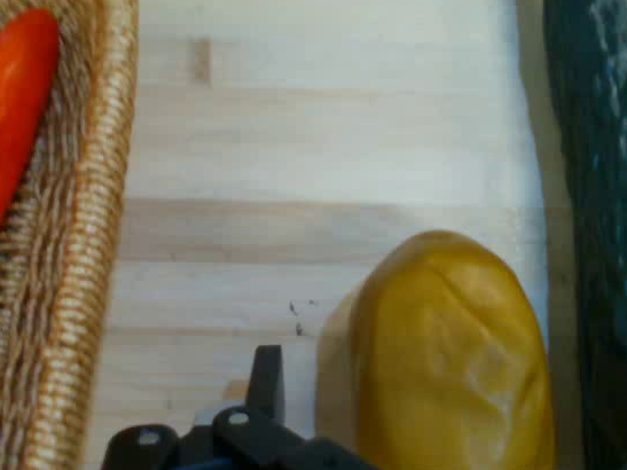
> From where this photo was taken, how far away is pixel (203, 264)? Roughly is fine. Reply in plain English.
Somewhere near 26 cm.
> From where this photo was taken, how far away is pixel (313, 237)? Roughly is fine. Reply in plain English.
Somewhere near 26 cm.
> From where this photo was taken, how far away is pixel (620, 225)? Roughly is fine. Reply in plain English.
Somewhere near 22 cm.
